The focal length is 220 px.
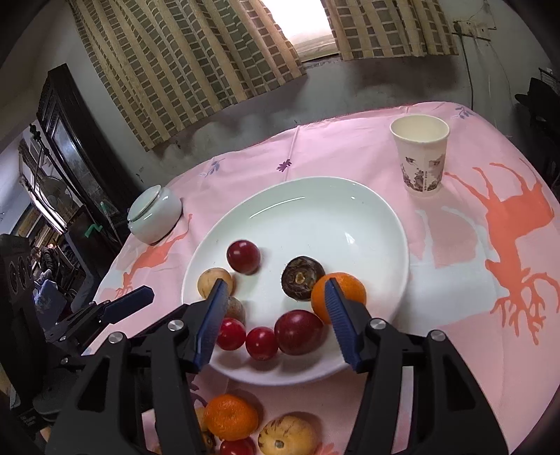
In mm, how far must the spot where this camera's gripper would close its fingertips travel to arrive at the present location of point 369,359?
75

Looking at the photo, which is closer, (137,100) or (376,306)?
(376,306)

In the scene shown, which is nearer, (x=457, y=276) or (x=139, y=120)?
(x=457, y=276)

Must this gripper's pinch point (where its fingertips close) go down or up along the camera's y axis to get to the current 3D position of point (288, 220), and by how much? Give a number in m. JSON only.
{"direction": "up", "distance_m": 0.047}

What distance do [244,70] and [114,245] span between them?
1638 millimetres

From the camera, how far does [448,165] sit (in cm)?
22.4

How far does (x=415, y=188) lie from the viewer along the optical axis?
0.717 ft

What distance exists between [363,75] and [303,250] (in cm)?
80.5

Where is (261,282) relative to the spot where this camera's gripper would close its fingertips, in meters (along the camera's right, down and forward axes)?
(-0.019, 0.025, 0.111)

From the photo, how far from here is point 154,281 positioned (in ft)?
1.082

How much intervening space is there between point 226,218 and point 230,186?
12.9 centimetres

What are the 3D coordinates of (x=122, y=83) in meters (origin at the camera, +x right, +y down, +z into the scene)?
(-0.807, -0.758, 0.706)

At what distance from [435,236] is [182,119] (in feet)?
3.568

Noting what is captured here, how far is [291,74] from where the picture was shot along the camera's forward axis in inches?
25.99

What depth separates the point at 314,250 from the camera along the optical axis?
0.239 m

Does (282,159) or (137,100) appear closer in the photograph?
(282,159)

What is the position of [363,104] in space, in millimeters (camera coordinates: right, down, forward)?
(359, -516, 739)

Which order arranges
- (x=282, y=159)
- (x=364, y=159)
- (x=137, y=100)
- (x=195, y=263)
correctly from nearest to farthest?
1. (x=195, y=263)
2. (x=364, y=159)
3. (x=282, y=159)
4. (x=137, y=100)

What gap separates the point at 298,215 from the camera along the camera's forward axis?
0.926 ft

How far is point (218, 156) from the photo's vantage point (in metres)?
0.552

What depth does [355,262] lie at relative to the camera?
0.677ft

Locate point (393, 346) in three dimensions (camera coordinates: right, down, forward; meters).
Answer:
(0.042, 0.042, 0.060)

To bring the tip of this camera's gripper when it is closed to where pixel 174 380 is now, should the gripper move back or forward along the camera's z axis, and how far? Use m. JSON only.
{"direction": "back", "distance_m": 0.082}

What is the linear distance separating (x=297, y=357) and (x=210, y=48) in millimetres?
855

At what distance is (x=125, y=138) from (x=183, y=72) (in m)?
0.722

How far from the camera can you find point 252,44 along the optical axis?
547 millimetres

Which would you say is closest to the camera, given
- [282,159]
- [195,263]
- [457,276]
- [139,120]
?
[457,276]
